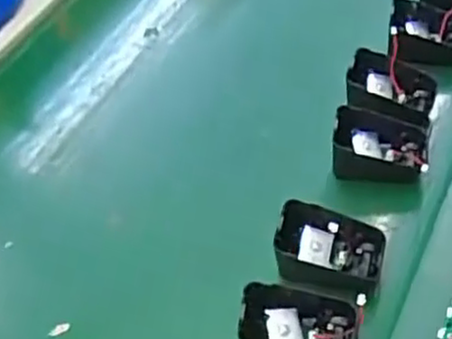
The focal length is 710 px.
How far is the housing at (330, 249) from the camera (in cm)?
45.2
